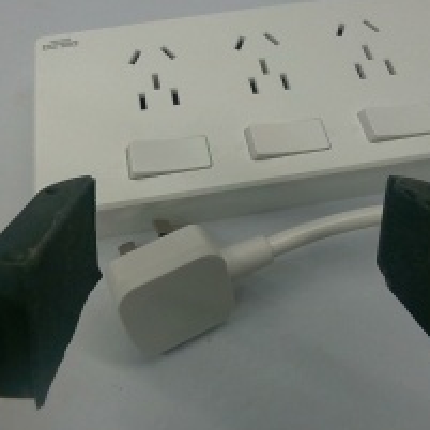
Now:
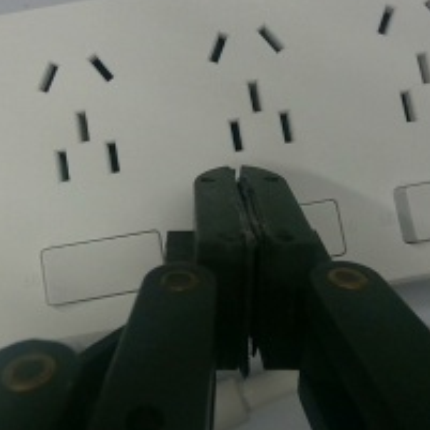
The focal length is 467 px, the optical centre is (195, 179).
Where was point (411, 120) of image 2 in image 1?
[363, 78]
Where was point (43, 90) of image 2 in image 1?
[131, 63]
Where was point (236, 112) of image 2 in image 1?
[252, 74]
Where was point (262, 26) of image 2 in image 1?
[265, 33]
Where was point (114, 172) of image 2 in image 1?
[175, 104]
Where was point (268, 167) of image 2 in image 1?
[275, 102]
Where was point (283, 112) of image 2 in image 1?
[282, 74]
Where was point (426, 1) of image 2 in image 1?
[363, 21]
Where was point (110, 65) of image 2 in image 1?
[173, 51]
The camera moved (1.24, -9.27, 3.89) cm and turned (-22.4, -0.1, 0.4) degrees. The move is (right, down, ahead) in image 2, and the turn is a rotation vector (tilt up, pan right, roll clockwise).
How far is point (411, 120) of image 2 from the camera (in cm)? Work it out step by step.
In image 1: (363, 78)
Lens distortion: small
With the camera's turn undone = (363, 78) rotated by (22.4, 0.1, -0.4) degrees = (394, -145)
Disparity in y = -145 − 120 = -265 px
Pixels from centre = -145 − 179 = -324 px
Depth = (focal length × move down − pixels from centre × move ahead) ÷ disparity = (467 × (-9.27) − (-324) × 3.89) ÷ (-265) = (-4329.09 − (-1260.36)) ÷ (-265) = -3068.73 ÷ (-265) = 11.6 cm
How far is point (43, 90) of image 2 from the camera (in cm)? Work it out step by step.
In image 1: (131, 63)
Lens distortion: small
With the camera's turn undone = (131, 63) rotated by (22.4, 0.1, -0.4) degrees = (117, -164)
Disparity in y = -164 − 90 = -254 px
Pixels from centre = -164 − 179 = -343 px
Depth = (focal length × move down − pixels from centre × move ahead) ÷ disparity = (467 × (-9.27) − (-343) × 3.89) ÷ (-254) = (-4329.09 − (-1334.27)) ÷ (-254) = -2994.82 ÷ (-254) = 11.8 cm
